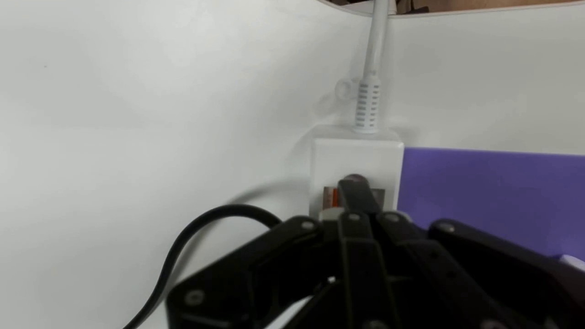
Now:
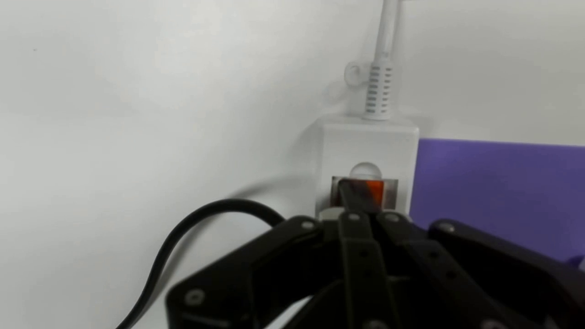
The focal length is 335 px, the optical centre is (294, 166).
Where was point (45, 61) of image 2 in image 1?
[56, 77]
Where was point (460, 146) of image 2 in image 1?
[444, 154]
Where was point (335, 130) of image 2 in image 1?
[326, 144]
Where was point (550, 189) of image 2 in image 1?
[528, 193]
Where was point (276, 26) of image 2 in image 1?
[272, 44]
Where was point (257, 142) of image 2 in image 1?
[255, 151]
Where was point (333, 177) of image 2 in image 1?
[325, 187]
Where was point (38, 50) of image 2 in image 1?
[49, 67]
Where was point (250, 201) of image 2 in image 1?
[250, 206]
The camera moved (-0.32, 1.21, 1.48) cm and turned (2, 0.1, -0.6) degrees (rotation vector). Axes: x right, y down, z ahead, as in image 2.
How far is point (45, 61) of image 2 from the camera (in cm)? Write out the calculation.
Match in image 1: (56, 77)
Lens distortion: small
With the camera's turn undone = (56, 77) rotated by (-2, -0.1, 0.6) degrees = (58, 87)
Shift in y = 87 - 61 = 26 px
Pixels from centre = 87 - 166 = -79 px
Depth = (focal length · move down - pixels from centre · move ahead) / shift = (335 · 1.21 - (-79) · 1.48) / 26 = (405.35 - (-116.92)) / 26 = 522.27 / 26 = 20.1 cm
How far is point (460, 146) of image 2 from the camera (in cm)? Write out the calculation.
Match in image 1: (444, 154)
Lens distortion: small
With the camera's turn undone = (444, 154) rotated by (-2, -0.1, 0.6) degrees = (443, 167)
Shift in y = 167 - 146 = 21 px
Pixels from centre = 167 - 166 = 1 px
Depth = (focal length · move down - pixels from centre · move ahead) / shift = (335 · 1.21 - 1 · 1.48) / 21 = (405.35 - 1.48) / 21 = 403.87 / 21 = 19.2 cm
